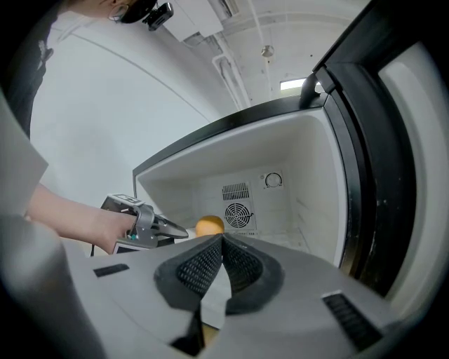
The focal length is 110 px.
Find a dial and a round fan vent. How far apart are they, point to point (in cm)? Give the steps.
Dial: at (273, 180), depth ~ 26.9 cm
Round fan vent: at (238, 214), depth ~ 31.2 cm
Gap in the image plane ~ 13.7 cm
Depth gap = 31.2 - 26.9 = 4.3 cm
Straight-line distance = sqrt(gap in the image plane**2 + depth gap**2) = sqrt(13.7**2 + 4.3**2) = 14.4 cm
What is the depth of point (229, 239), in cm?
9.0
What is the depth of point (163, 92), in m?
0.64
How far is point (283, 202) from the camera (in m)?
0.26
